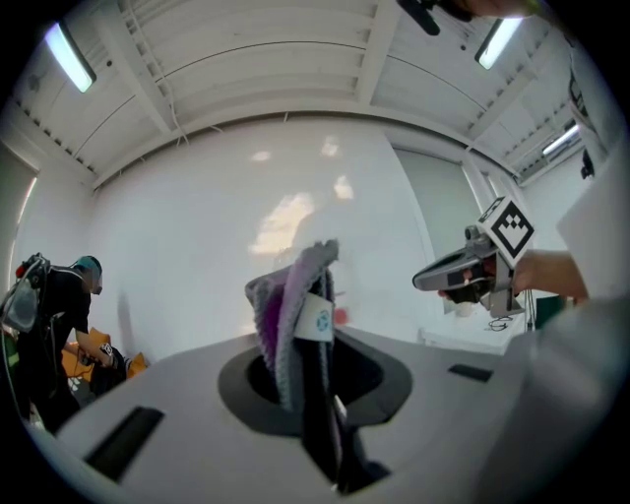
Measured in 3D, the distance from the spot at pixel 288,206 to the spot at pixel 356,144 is 85.4 centimetres.
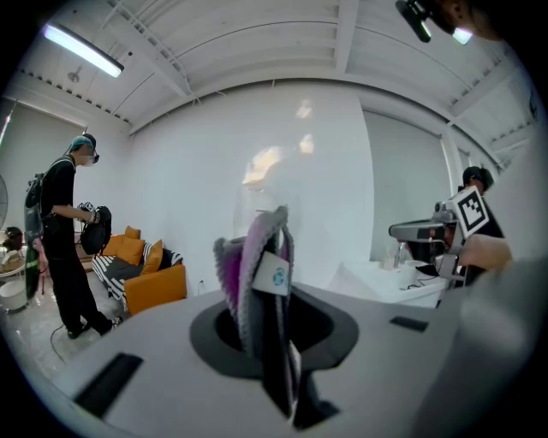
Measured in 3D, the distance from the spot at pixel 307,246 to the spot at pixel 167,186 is 174.5 centimetres.
